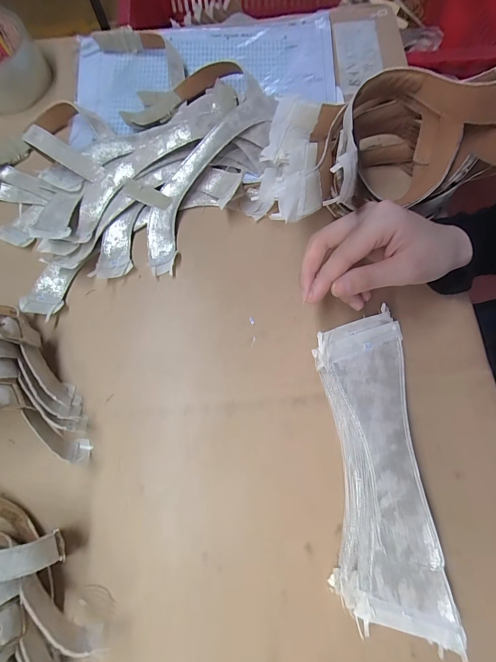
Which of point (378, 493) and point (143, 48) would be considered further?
point (143, 48)

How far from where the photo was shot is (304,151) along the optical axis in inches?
11.01

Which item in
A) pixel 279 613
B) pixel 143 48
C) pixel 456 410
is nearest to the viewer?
pixel 279 613

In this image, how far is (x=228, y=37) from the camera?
0.39 m

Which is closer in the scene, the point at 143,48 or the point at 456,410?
the point at 456,410

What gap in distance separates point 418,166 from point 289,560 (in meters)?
0.35

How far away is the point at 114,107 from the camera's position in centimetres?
37.9

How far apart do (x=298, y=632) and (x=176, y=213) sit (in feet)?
1.24

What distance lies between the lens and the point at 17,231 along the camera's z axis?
338mm

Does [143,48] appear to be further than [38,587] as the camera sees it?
Yes

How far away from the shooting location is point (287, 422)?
289 mm

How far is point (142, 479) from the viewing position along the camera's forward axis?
0.925ft

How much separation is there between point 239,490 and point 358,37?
1.688 feet

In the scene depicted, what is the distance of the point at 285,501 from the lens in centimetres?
27.6

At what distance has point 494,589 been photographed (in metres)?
0.26

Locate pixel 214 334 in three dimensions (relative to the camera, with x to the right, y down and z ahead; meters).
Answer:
(-0.032, 0.003, 0.314)

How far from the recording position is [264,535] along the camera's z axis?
10.61 inches

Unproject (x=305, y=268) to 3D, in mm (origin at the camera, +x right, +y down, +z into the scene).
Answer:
(44, -48, 252)

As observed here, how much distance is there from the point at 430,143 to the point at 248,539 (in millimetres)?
363

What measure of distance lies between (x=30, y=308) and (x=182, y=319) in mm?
141

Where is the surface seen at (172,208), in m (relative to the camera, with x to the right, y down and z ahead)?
(-0.076, -0.123, 0.332)

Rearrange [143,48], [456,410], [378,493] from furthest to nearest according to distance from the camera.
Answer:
[143,48] → [456,410] → [378,493]

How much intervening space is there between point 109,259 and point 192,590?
30.0 centimetres
